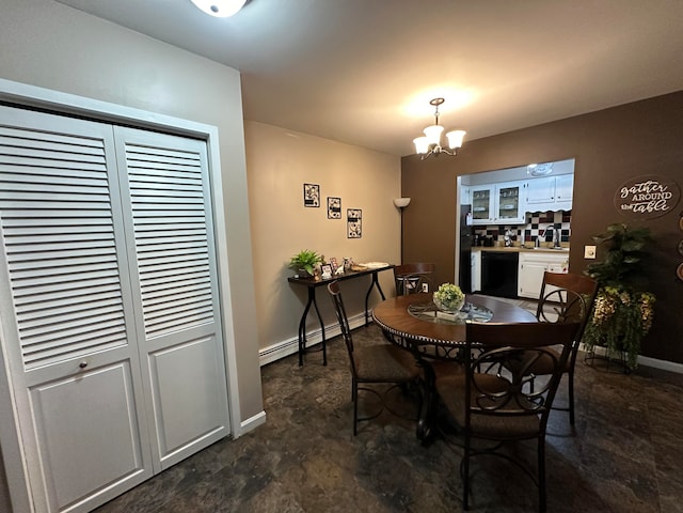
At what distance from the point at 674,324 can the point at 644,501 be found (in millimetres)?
1998

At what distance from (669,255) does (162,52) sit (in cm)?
420

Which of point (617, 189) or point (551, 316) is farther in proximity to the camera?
point (551, 316)

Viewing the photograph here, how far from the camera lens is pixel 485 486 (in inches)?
56.9

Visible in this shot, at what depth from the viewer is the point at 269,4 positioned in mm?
1280

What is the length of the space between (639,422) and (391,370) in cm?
176

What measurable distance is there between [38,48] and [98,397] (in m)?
1.62

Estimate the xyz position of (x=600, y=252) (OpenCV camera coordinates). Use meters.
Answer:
(2.65, -0.04, 2.81)

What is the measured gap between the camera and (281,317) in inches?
118

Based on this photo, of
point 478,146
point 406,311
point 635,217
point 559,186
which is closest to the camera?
point 406,311

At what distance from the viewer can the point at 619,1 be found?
4.31 feet

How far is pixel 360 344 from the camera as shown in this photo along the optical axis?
3.27 m

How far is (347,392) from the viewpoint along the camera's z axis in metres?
2.34

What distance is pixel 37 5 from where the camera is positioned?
1172 millimetres

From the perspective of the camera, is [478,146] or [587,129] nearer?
[587,129]

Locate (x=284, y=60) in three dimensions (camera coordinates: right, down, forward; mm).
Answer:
(-359, -1231, 1725)

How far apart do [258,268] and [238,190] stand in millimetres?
1135

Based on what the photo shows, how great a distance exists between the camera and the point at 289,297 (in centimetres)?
307

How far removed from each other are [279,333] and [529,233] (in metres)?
4.73

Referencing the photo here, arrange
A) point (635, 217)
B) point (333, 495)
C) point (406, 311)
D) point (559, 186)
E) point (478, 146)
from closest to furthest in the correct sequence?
point (333, 495) → point (406, 311) → point (635, 217) → point (478, 146) → point (559, 186)

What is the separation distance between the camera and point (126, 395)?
4.83 feet

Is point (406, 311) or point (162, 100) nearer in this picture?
point (162, 100)

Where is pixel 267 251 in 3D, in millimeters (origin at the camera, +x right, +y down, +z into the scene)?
(-770, -50, 2846)
